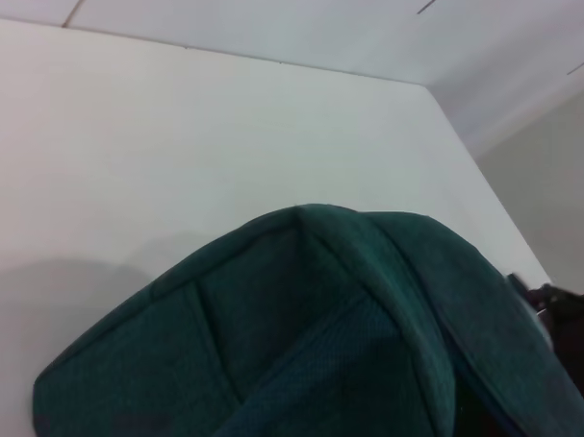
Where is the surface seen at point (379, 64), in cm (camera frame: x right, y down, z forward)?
(10.8, -19.0, 72.6)

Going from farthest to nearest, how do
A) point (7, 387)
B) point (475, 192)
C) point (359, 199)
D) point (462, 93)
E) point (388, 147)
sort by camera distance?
1. point (462, 93)
2. point (475, 192)
3. point (388, 147)
4. point (359, 199)
5. point (7, 387)

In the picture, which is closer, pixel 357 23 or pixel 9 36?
pixel 9 36

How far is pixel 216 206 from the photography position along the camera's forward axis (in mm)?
423

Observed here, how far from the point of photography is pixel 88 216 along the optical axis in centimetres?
34.0

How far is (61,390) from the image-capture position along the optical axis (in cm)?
26.3

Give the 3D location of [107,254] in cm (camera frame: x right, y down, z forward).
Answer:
(-10.6, 2.1, 33.6)

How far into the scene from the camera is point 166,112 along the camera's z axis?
0.435 m

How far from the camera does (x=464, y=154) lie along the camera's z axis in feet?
2.768

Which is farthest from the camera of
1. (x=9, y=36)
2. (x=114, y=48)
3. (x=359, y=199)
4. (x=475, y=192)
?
(x=475, y=192)

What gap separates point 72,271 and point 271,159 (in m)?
0.227

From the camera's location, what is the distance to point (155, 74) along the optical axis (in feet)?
1.469

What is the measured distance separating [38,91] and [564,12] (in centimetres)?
78.8

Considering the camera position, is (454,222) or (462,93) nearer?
(454,222)

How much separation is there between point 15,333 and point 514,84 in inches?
41.58

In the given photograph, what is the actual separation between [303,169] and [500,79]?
25.96 inches

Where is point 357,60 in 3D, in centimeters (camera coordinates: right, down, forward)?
(7.6, -18.3, 68.2)

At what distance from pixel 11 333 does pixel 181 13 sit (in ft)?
0.905

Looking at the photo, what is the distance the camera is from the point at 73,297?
0.308 metres

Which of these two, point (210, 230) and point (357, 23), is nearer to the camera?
point (210, 230)

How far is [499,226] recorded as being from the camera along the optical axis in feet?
2.634

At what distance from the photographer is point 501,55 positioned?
3.021ft

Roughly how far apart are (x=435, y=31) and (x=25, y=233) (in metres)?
0.559
